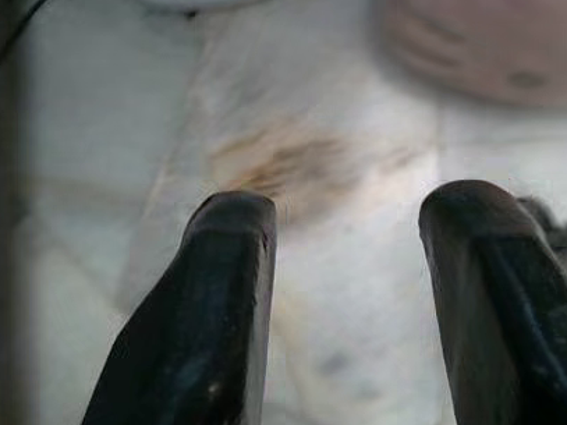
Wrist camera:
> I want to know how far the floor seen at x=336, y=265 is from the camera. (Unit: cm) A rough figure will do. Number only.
63
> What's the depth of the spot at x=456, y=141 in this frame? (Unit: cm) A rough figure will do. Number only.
61
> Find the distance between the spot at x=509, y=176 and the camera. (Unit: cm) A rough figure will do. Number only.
60
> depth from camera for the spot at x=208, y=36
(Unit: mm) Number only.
645
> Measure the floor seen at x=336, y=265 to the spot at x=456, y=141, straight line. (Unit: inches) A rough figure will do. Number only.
7
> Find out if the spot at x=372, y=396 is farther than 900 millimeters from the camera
No.
